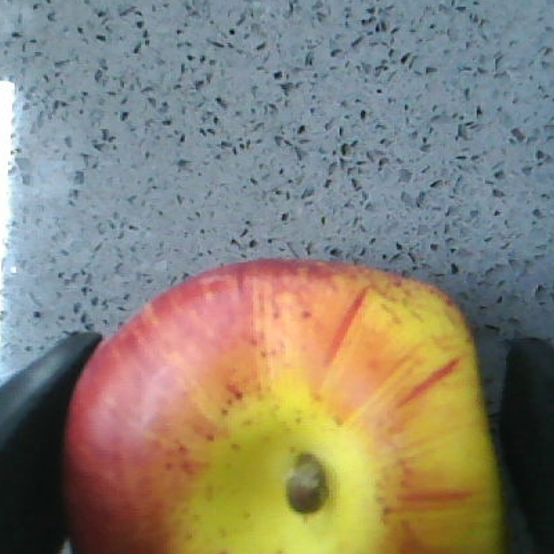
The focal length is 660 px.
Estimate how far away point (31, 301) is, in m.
0.153
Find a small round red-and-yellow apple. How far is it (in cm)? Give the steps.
Position in the image: (285, 440)
Opposite edges: (71, 409), (485, 409)
Apparent size = 485 - 71 = 414 px
Actual size ≈ 5.8 cm
Distance = focal length · actual size / apparent size = 660 · 5.8 / 414 = 9.2 cm
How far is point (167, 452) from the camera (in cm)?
8.7
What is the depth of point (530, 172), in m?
0.153
